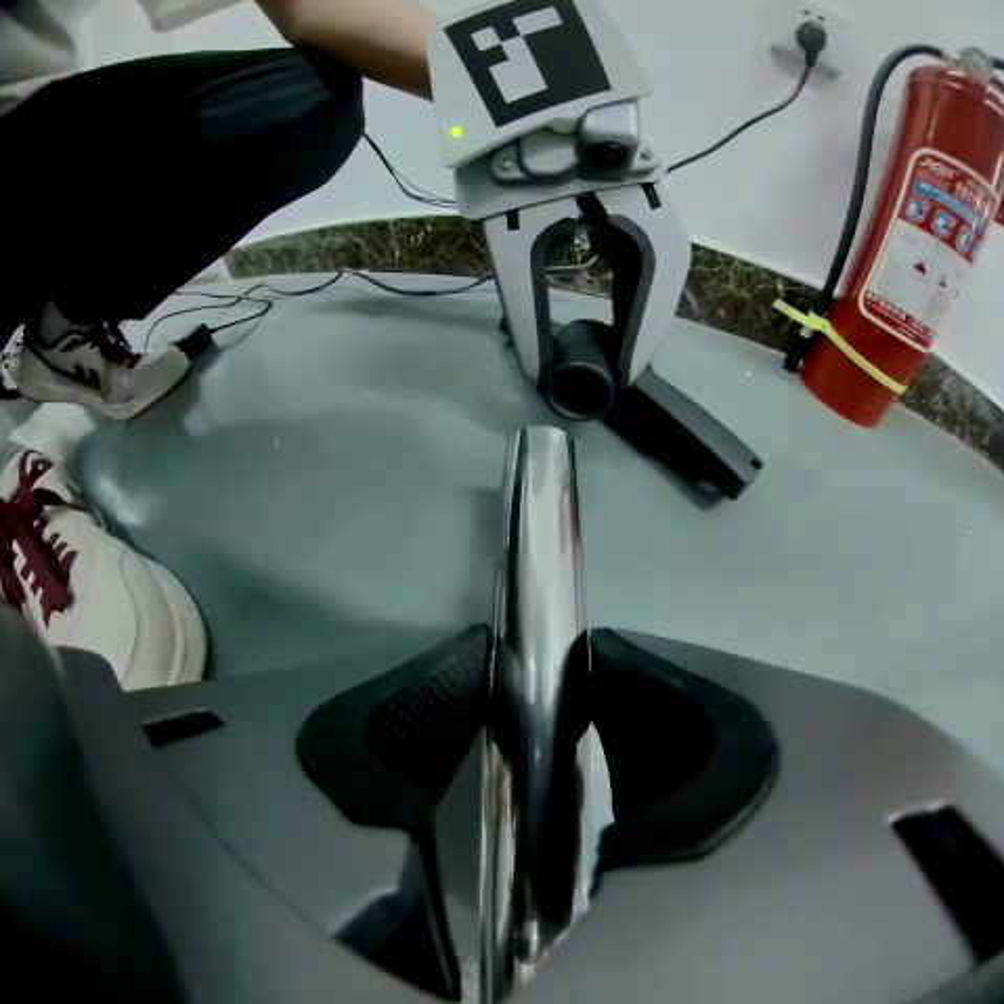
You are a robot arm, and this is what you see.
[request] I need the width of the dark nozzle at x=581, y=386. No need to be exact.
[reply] approx. 34 mm
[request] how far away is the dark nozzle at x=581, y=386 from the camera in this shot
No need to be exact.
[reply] approx. 175 mm
